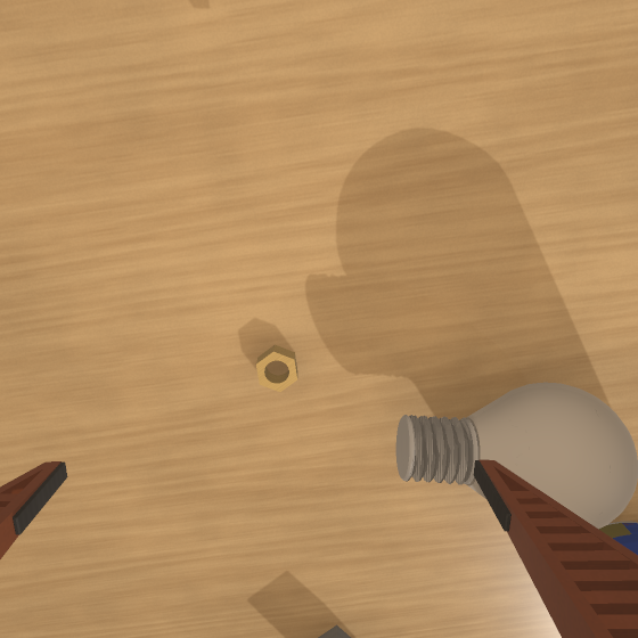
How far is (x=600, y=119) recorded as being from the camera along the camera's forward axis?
0.600ft

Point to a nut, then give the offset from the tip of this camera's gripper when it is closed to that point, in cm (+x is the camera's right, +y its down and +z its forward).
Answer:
[277, 379], offset (-0.5, -1.3, 8.1)

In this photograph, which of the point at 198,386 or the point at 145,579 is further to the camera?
the point at 145,579

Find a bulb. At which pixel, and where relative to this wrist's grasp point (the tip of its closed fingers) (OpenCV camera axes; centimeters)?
[533,446], offset (8.8, 0.6, 4.5)

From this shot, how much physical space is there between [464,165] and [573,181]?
4.4 cm

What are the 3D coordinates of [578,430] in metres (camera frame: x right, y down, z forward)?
(0.090, 0.039, 0.168)

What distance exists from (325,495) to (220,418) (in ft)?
0.20

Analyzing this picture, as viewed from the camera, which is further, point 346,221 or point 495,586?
point 495,586

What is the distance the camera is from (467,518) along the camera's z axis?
0.23 m

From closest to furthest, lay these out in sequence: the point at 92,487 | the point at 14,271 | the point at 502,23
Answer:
the point at 502,23 < the point at 14,271 < the point at 92,487

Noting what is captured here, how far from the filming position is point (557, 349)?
8.28 inches

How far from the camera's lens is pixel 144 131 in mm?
181

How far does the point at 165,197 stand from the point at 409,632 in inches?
9.77

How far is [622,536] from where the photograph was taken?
225mm

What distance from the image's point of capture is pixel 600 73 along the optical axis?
0.585 feet

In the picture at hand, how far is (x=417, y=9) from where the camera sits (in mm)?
171

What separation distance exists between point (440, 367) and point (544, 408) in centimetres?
4.7

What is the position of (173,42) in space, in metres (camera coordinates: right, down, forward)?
(-0.052, -0.098, 0.172)

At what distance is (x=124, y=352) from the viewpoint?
20.6 centimetres
